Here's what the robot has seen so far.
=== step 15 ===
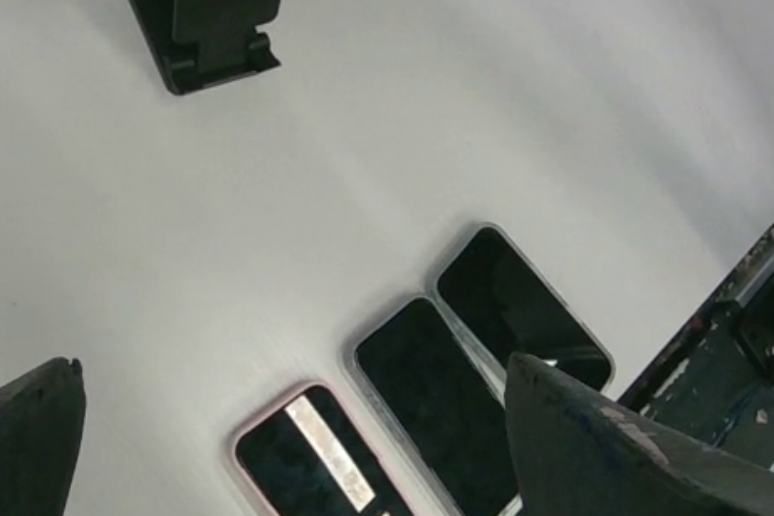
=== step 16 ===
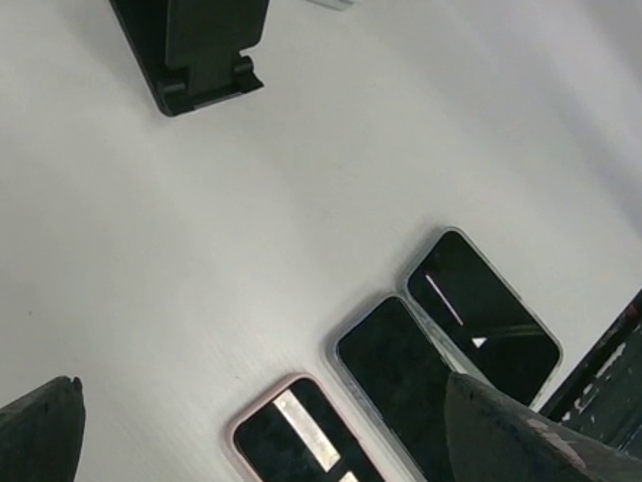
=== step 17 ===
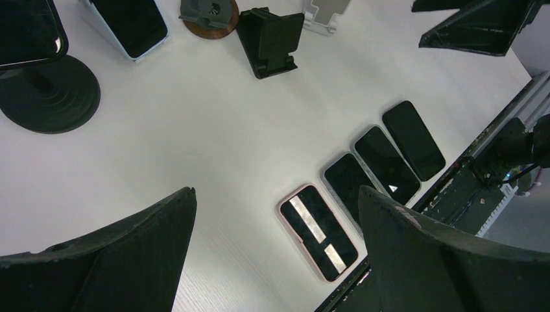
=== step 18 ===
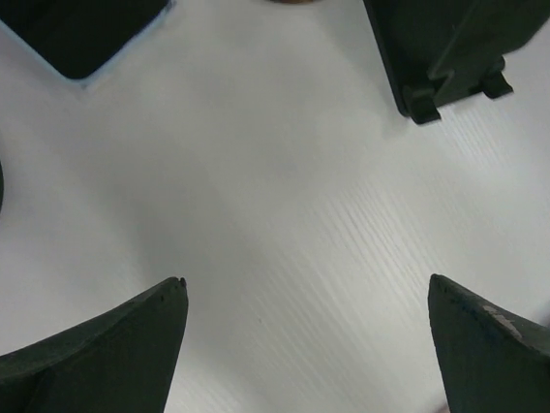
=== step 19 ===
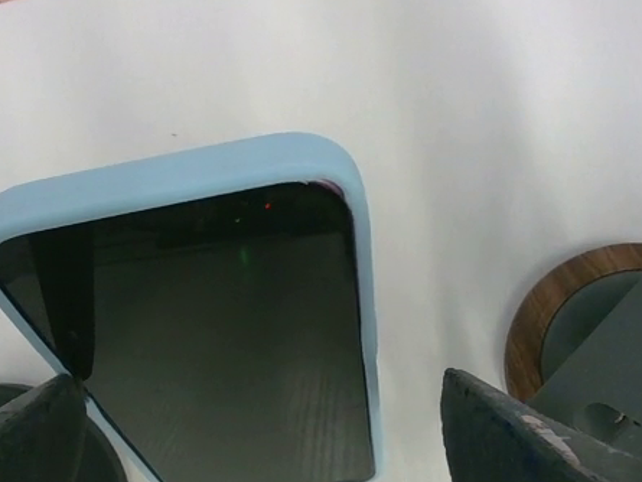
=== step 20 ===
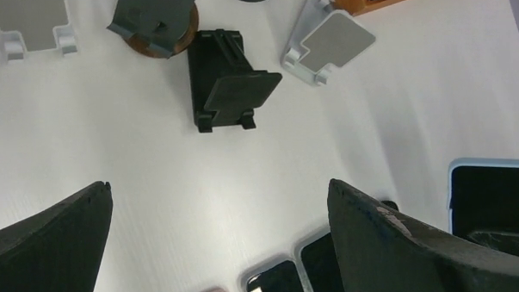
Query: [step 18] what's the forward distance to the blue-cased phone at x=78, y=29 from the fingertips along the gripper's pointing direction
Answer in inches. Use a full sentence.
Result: Moving straight along its axis, the tool tip reaches the level of the blue-cased phone at x=78, y=29 after 4 inches.
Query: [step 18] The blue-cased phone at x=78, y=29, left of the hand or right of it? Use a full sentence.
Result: The blue-cased phone at x=78, y=29 is positioned to the gripper's left.
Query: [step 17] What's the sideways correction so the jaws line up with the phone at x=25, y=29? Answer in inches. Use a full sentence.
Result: Taken left-right from the claw, the phone at x=25, y=29 is located 6 inches left.
